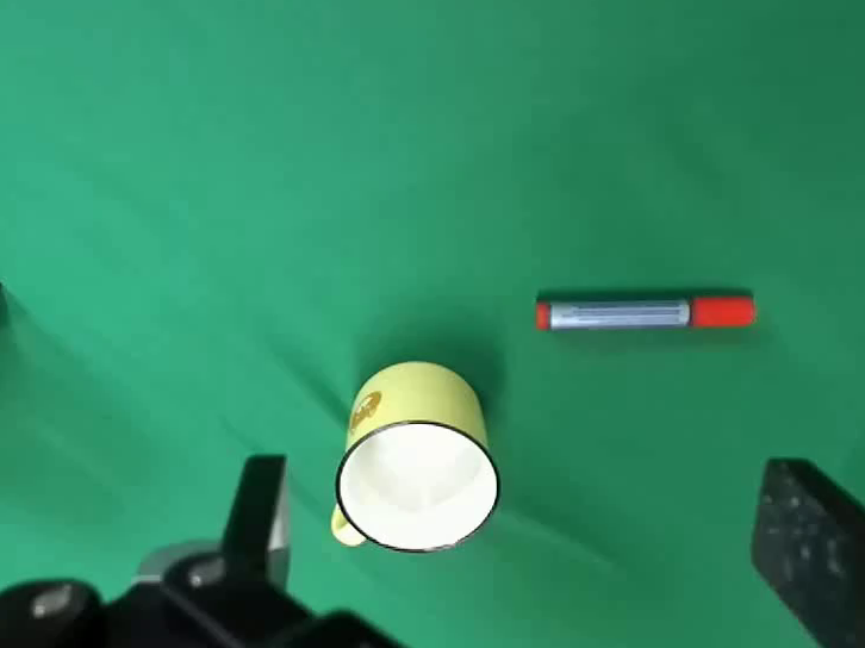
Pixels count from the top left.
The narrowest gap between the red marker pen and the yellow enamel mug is 5.2 centimeters.
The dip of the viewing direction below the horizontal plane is 63 degrees.
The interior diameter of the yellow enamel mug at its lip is 8.8 centimeters.
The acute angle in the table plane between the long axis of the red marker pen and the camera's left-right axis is 1 degree.
